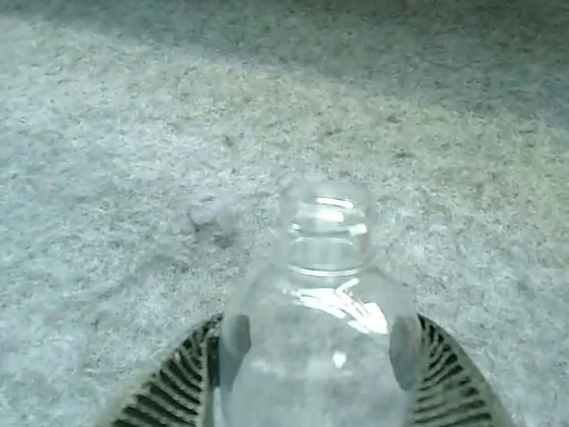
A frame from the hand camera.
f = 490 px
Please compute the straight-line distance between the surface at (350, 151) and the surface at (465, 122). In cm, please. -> approx 6.7 cm
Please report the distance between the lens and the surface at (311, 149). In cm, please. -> The depth is 26.2 cm.
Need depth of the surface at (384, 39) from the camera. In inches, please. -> It's about 12.3 in away.
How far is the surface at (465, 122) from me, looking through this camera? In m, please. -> 0.265 m or so.
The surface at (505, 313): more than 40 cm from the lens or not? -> no
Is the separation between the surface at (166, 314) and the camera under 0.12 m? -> no
